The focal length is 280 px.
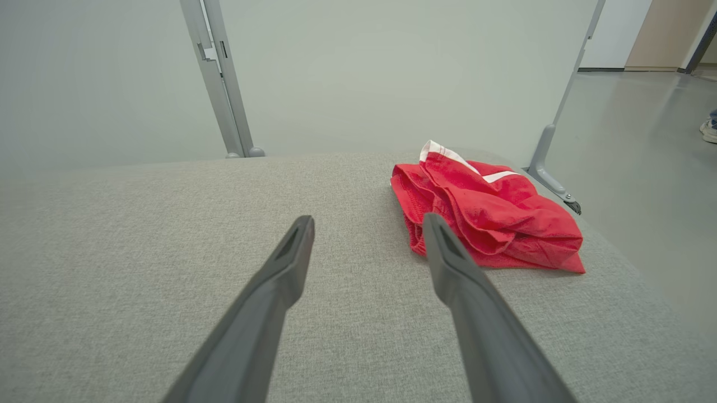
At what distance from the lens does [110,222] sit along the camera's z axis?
29.0cm

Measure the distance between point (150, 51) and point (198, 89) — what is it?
0.372 ft

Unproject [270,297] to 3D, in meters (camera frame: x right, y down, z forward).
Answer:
(-0.022, 0.025, 0.070)

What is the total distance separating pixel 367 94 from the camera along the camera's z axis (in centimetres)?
70.4

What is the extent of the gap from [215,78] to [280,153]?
23.2 cm

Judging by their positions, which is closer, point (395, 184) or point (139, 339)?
point (139, 339)

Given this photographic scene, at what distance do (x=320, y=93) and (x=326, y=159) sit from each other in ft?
1.124

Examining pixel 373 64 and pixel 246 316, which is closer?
pixel 246 316

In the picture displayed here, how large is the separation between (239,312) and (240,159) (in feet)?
1.338

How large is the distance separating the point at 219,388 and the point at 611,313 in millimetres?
284

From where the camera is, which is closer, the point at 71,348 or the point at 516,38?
the point at 71,348

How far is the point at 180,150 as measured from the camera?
0.699m

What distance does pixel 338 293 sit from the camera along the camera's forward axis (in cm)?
22.2

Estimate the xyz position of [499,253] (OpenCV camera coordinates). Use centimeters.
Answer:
(12.3, 4.6, 23.8)

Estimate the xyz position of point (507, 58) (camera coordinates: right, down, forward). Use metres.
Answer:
(0.389, -0.370, 0.706)

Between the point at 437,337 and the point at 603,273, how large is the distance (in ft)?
0.572

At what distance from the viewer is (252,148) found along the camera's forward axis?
2.425 feet

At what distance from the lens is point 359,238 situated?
0.887ft

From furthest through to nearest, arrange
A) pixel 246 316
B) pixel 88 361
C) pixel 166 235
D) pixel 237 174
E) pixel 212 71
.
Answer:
pixel 212 71 → pixel 237 174 → pixel 166 235 → pixel 88 361 → pixel 246 316

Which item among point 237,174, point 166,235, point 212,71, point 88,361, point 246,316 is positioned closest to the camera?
point 246,316

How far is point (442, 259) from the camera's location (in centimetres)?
8.3

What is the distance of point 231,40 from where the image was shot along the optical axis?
592 millimetres

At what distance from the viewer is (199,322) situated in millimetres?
202
